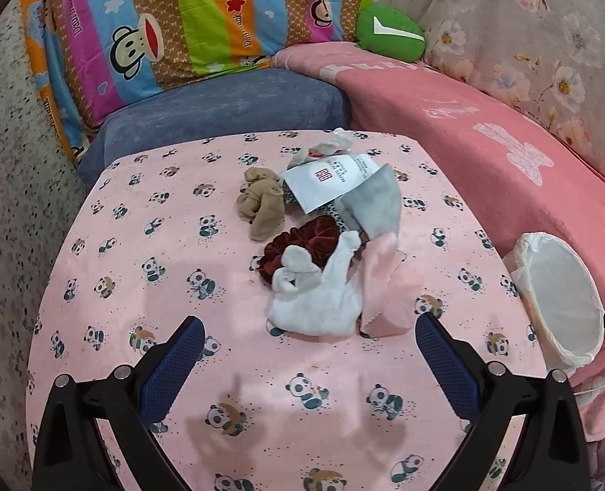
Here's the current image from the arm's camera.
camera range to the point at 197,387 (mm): 192
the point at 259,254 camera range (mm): 281
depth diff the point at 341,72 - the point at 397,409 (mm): 472
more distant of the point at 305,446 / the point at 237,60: point at 237,60
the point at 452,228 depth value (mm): 315
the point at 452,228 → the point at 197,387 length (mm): 359
